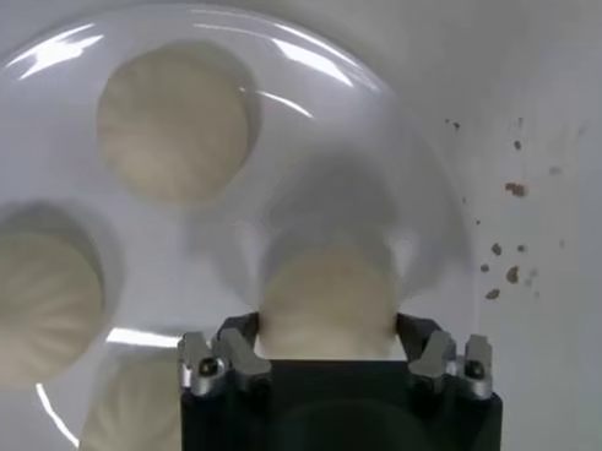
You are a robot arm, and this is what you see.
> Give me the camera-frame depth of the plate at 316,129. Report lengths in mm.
The distance between the lens and the plate at 316,129 is 242 millimeters.
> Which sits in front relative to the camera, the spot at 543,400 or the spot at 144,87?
Comparing the spot at 543,400 and the spot at 144,87, the smaller distance from the camera belongs to the spot at 144,87.
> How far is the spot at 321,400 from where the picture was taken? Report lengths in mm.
The camera's distance to the spot at 321,400 comes out to 137 millimeters.
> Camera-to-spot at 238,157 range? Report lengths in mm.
Looking through the camera, the spot at 238,157 is about 225 millimeters away.
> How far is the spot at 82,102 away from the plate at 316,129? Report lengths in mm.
Straight-line distance, the spot at 82,102 to the plate at 316,129: 131 millimeters.
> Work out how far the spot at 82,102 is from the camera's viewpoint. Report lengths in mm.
In this image, the depth of the spot at 82,102 is roughly 226 millimeters.
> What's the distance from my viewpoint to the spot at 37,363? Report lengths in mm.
The z-distance from the camera to the spot at 37,363 is 189 millimeters.
